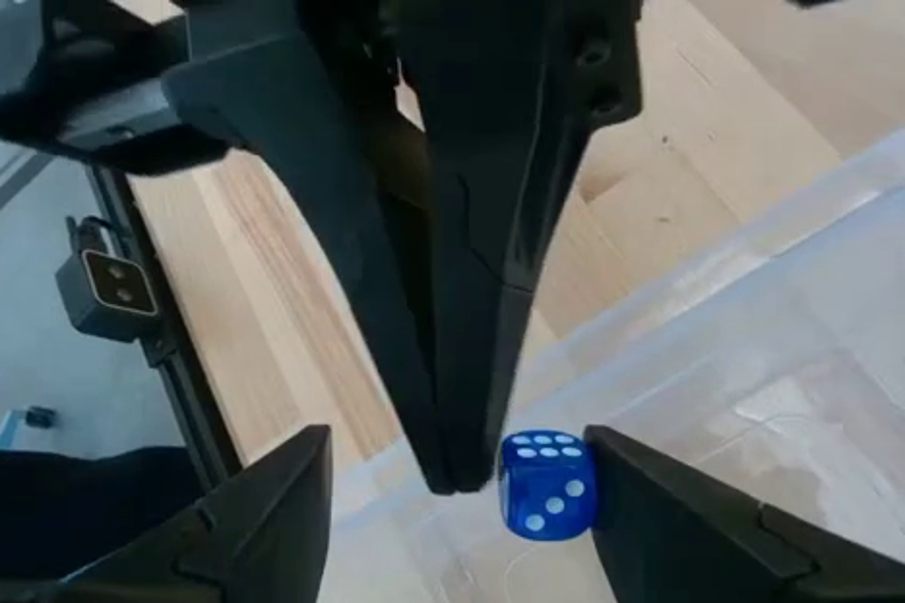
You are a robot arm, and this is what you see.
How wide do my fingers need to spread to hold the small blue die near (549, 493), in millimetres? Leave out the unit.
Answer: 15
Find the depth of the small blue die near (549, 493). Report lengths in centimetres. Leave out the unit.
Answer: 10
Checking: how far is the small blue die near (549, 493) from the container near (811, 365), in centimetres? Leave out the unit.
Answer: 21
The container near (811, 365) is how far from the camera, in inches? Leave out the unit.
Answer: 10
